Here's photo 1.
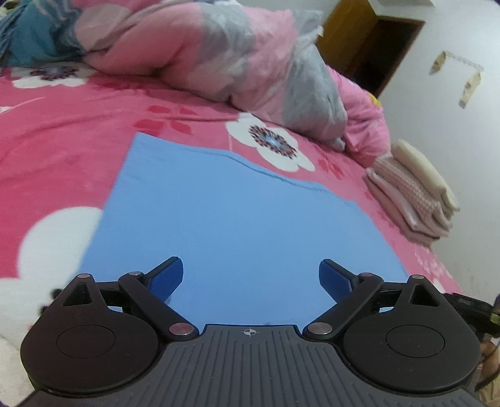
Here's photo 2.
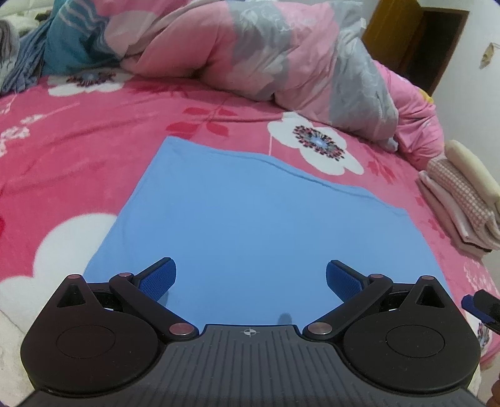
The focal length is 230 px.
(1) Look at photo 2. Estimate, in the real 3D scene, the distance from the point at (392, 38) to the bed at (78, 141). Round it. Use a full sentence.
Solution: distance from the point at (392, 38) to the bed at (78, 141) is roughly 108 inches
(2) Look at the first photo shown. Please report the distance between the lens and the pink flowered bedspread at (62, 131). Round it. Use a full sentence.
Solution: The distance from the camera to the pink flowered bedspread at (62, 131) comes out to 9 inches.
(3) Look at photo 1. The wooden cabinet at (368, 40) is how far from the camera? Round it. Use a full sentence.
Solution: By my estimate, the wooden cabinet at (368, 40) is 80 inches from the camera.
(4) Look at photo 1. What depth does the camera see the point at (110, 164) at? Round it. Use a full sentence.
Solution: From where the picture was taken, the point at (110, 164) is about 9 inches away.
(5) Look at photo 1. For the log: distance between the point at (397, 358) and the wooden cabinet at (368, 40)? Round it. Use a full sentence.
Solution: The actual distance between the point at (397, 358) and the wooden cabinet at (368, 40) is close to 124 inches.
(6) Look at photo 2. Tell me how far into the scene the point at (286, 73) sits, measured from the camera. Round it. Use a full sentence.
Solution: Looking through the camera, the point at (286, 73) is about 18 inches away.
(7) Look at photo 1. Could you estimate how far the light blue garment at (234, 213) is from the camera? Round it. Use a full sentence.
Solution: The light blue garment at (234, 213) appears at a camera distance of 11 inches.
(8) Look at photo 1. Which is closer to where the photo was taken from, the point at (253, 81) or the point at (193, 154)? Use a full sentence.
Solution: The point at (253, 81) and the point at (193, 154) differ in depth, and the closer of them is the point at (193, 154).
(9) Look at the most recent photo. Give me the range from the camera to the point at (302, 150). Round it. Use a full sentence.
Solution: The distance from the camera to the point at (302, 150) comes out to 18 inches.
